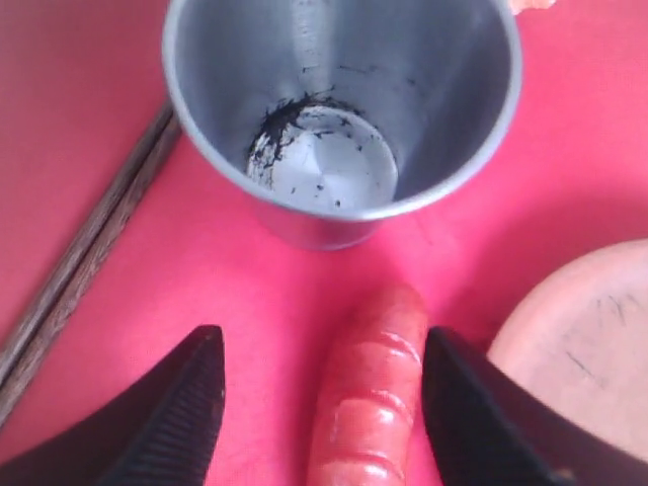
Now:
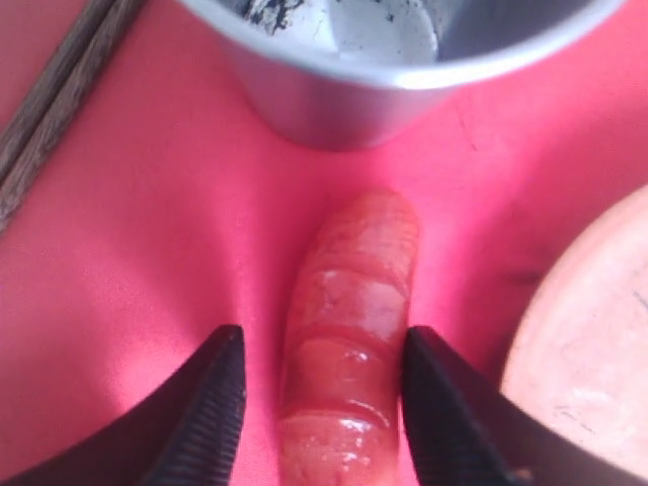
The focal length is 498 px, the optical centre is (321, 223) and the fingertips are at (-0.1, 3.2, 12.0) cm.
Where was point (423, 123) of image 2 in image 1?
[391, 226]
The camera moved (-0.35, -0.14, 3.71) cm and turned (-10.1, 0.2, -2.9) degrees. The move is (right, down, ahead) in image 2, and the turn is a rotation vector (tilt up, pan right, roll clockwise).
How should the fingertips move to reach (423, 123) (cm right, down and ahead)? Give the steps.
In image 1: (391, 226)
Lens distortion: small
With the camera's turn undone = (391, 226) rotated by (10.1, -0.2, 2.9) degrees = (392, 141)
Shift in x = 392 - 423 = -31 px
Pixels from centre = 392 - 321 = 71 px
Depth = (focal length · move right - pixels from centre · move ahead) / shift = (498 · (-0.35) - 71 · 3.71) / (-31) = (-174.3 - 263.41) / (-31) = -437.71 / (-31) = 14.1 cm
Right of the camera = (x - centre x) · depth / focal length = (423 - 321) · 14.1 / 498 = 2.9 cm
Down from the camera = (y - centre y) · depth / focal length = (123 - 223) · 14.1 / 498 = -2.8 cm
Offset = (right, down, depth) - fingertips = (2.9, -2.8, 14.1) - (-0.1, 3.2, 12.0) = (3.0, -6.0, 2.1) cm
Would the fingertips close on that exact spot? no
